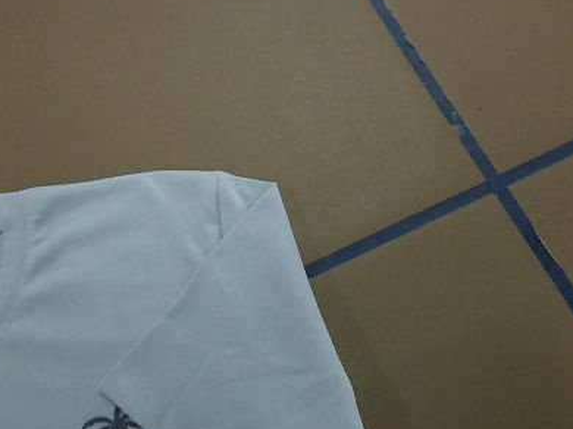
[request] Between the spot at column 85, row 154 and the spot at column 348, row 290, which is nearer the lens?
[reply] the spot at column 348, row 290
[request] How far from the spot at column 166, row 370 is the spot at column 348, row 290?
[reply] 12.8 cm
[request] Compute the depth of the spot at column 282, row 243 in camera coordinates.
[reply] 46.2 cm
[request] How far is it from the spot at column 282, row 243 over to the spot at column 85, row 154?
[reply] 16.9 cm
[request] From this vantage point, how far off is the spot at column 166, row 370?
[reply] 43.5 cm
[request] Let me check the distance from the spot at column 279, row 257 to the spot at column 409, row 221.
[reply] 9.1 cm
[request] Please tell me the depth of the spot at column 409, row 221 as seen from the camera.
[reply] 46.0 cm
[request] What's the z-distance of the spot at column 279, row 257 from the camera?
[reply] 45.7 cm
